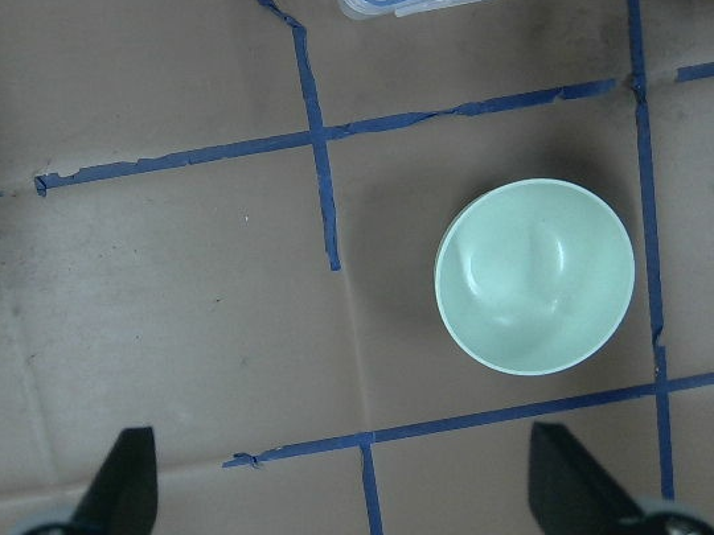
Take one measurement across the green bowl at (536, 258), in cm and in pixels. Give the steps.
Actual size: about 13.5 cm
Opposite edges: (534, 180), (534, 374)
Size in pixels = 374 - 180 = 194 px
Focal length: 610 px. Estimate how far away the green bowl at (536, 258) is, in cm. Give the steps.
Depth = focal length * actual size / size in pixels = 610 * 13.5 / 194 = 42.4 cm
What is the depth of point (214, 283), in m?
0.46
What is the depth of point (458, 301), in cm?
44.1
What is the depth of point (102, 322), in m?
0.46
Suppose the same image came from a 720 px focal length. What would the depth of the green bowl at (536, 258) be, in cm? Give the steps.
Depth = focal length * actual size / size in pixels = 720 * 13.5 / 194 = 50.1 cm
